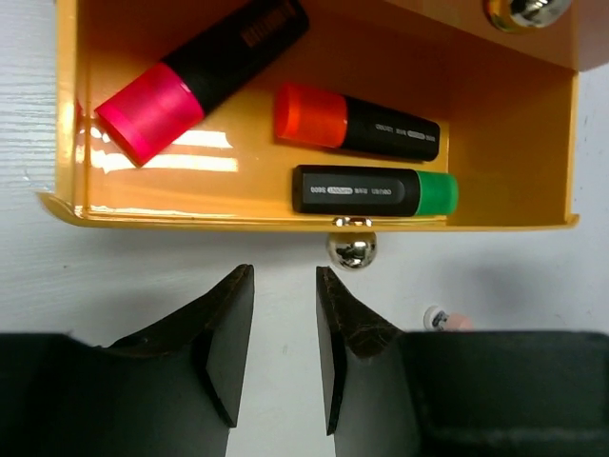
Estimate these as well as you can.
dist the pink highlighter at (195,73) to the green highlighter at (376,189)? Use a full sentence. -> The green highlighter at (376,189) lies at a distance from the pink highlighter at (195,73) of about 10.4 cm.
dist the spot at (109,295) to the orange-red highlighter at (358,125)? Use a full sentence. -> The orange-red highlighter at (358,125) lies at a distance from the spot at (109,295) of about 19.0 cm.
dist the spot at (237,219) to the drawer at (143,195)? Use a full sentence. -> The drawer at (143,195) lies at a distance from the spot at (237,219) of about 4.4 cm.
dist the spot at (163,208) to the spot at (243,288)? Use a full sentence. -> The spot at (243,288) lies at a distance from the spot at (163,208) of about 7.2 cm.
